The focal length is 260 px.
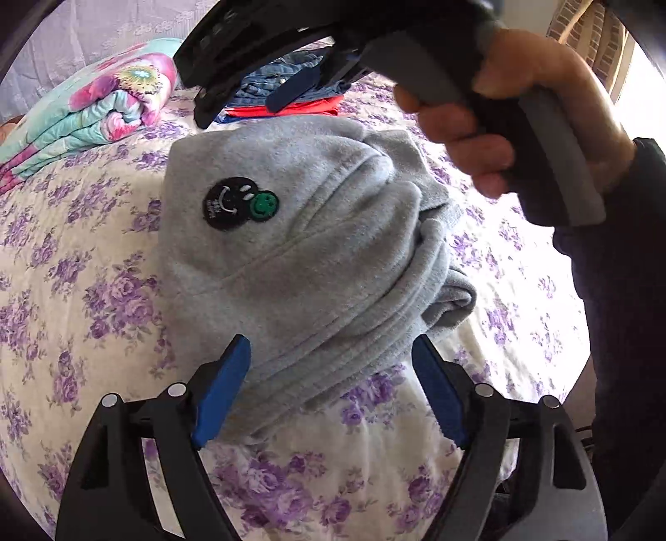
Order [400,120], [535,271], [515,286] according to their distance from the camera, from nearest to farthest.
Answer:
[515,286] → [535,271] → [400,120]

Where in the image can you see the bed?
(83, 271)

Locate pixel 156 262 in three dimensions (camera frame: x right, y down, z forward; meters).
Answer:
(-0.134, -0.009, 0.165)

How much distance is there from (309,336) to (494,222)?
336 mm

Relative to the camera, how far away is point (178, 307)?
5.41 inches

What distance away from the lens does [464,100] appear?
70 millimetres

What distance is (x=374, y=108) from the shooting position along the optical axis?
472mm

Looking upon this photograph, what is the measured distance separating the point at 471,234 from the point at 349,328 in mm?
224

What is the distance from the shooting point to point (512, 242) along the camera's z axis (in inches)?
11.92

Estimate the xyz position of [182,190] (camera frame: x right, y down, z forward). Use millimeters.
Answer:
(-109, -61, 159)

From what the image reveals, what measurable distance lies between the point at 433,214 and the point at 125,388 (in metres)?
0.24

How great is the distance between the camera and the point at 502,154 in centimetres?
7.2

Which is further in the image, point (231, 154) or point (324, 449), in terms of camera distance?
point (231, 154)

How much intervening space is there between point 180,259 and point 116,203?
140 mm

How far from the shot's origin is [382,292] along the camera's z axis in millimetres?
150

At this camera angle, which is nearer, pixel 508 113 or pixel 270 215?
pixel 508 113

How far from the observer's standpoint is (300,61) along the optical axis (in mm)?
325

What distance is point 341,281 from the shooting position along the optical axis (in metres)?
0.15
